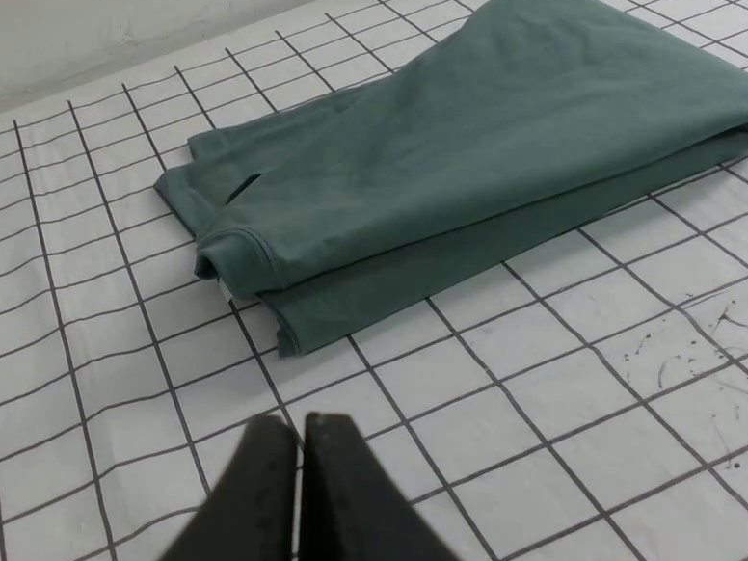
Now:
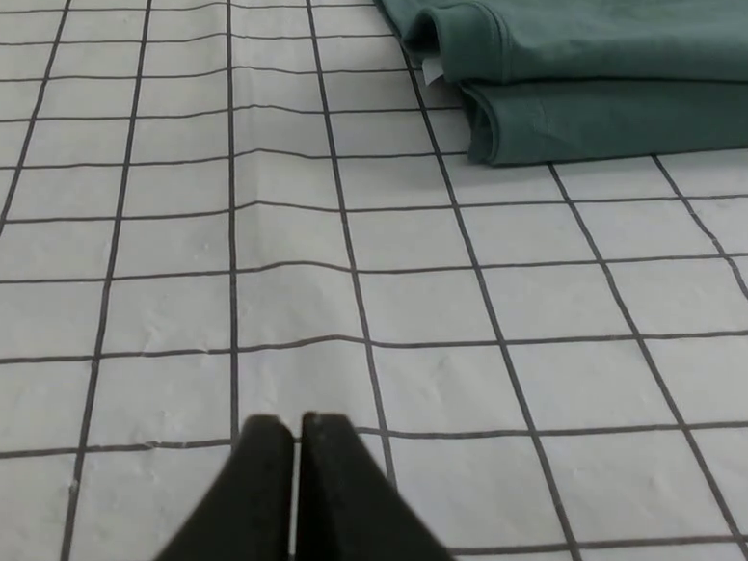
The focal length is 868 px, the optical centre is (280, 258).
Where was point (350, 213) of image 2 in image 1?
[197, 444]
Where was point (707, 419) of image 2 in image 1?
[514, 550]
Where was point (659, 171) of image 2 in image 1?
[433, 311]
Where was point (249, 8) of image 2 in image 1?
[64, 252]
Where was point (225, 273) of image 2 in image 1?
[104, 549]
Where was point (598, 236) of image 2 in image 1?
[398, 396]
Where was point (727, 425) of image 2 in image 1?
[530, 549]
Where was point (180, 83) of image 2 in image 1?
[22, 356]
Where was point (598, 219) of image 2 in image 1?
[395, 378]
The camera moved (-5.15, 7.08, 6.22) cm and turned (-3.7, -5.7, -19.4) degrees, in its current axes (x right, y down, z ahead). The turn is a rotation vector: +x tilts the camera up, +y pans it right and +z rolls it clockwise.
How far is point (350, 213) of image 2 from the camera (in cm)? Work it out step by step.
Match in image 1: (197, 444)
Lens distortion: small
Without the rotation = (197, 444) rotated by (3.7, 5.7, 19.4) degrees = (236, 363)
Disparity in y = 363 - 213 = 150 px
Pixels from centre = 363 - 258 = 105 px
Depth = (focal length × move down - pixels from centre × move ahead) / disparity = (868 × 7.08 - 105 × 6.22) / 150 = (6145.44 - 653.1) / 150 = 5492.34 / 150 = 36.6 cm
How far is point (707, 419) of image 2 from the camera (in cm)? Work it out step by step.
Match in image 1: (514, 550)
Lens distortion: small
Without the rotation = (514, 550) rotated by (3.7, 5.7, 19.4) degrees = (498, 572)
Disparity in x = 498 - 707 = -209 px
Pixels from centre = 498 - 280 = 218 px
Depth = (focal length × move right - pixels from centre × move ahead) / disparity = (868 × (-5.15) - 218 × 6.22) / (-209) = (-4470.2 - 1355.96) / (-209) = -5826.16 / (-209) = 27.9 cm
